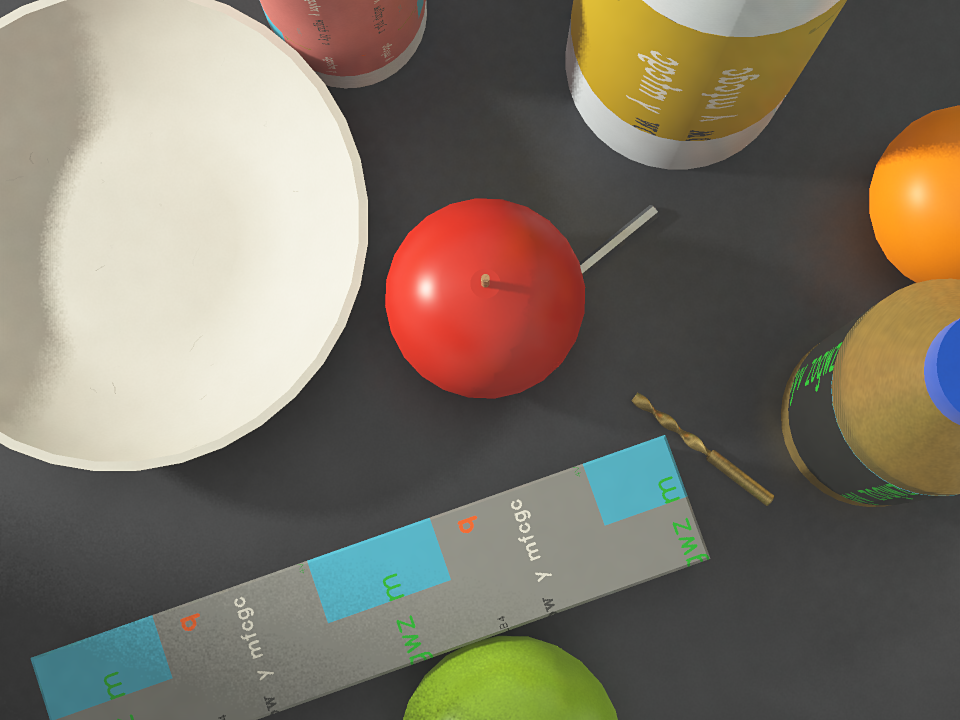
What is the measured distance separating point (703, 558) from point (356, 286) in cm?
13.8

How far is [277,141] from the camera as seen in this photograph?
0.590 meters

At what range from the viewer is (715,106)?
0.520m

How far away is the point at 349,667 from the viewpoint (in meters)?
0.538

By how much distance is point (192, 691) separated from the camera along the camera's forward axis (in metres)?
0.537

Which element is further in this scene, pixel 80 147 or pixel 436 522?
pixel 80 147

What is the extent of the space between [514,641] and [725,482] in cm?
9.6

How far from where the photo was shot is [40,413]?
572 millimetres

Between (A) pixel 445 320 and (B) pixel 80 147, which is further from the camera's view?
(B) pixel 80 147

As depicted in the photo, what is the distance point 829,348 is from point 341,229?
16.1 cm

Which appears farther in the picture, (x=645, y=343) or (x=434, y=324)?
(x=645, y=343)

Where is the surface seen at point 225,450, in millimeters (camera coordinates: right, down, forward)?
(-85, 30, 590)

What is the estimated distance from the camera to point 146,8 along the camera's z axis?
0.578 meters

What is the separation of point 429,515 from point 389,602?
0.054m

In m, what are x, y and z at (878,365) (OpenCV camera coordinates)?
(0.108, 0.001, 0.479)

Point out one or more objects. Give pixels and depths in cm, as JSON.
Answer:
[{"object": "bowl", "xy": [165, 229], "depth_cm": 59.5}]

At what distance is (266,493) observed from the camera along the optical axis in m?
0.589

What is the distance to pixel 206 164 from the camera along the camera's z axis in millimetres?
598
